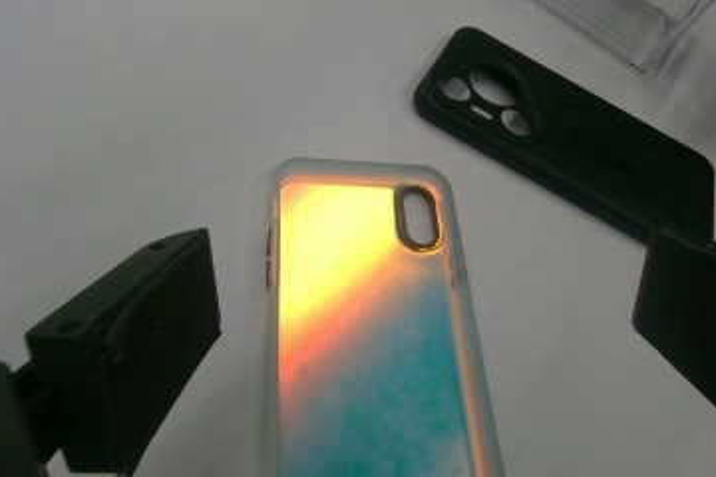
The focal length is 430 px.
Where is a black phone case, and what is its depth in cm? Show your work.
Position in the image: (621, 169)
Opposite edges: (435, 65), (712, 221)
Apparent size = √((712 - 435)² + (221 - 65)²) = 318 px
Actual size ≈ 16.0 cm
Depth = focal length · actual size / apparent size = 430 · 16.0 / 318 = 21.6 cm
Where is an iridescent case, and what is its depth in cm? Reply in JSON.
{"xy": [384, 412], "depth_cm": 14.4}
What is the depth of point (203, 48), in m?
0.20
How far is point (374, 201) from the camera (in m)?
0.18
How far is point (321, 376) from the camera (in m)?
0.14
